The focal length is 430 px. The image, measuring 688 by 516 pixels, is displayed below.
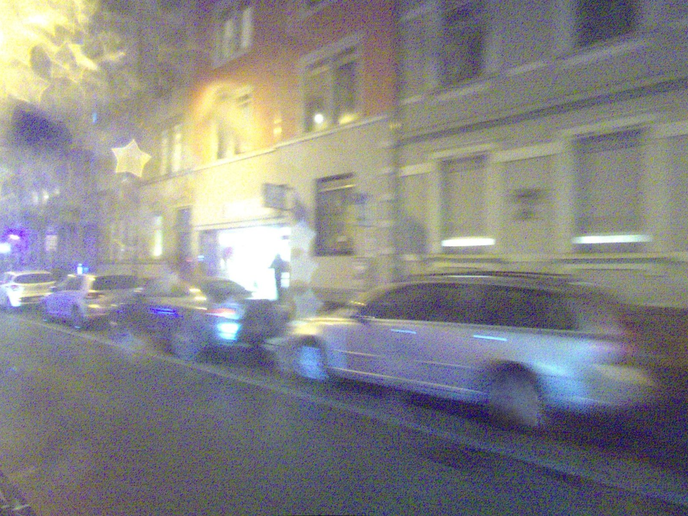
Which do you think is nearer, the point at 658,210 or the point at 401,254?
the point at 658,210

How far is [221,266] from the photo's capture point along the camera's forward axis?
1477cm

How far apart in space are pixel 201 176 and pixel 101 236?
29.7ft

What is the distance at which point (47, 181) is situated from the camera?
28145 millimetres

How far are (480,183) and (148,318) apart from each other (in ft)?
23.7

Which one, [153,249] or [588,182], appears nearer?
[588,182]

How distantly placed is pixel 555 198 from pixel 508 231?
993 mm

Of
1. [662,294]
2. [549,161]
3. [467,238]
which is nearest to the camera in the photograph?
[662,294]

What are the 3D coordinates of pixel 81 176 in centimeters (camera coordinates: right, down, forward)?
(-1472, -446, 2347)

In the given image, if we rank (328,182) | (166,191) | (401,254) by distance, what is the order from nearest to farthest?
(401,254) < (328,182) < (166,191)

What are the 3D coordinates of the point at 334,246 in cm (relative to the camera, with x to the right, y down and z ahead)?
(-28, -32, 1179)

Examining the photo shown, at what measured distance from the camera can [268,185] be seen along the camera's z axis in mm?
11662

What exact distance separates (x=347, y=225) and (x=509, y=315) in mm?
7927

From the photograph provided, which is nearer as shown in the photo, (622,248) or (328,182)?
(622,248)

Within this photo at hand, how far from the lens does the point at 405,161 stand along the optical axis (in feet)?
33.2

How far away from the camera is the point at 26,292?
1525 cm

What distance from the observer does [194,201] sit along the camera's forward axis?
15.9m

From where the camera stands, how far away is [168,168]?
1726 cm

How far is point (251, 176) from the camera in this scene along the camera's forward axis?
1375 cm

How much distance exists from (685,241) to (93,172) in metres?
25.2

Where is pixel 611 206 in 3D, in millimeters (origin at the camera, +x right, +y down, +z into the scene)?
(4621, -873, 7628)

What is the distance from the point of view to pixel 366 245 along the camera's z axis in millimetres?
10545

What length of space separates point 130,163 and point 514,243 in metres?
17.4
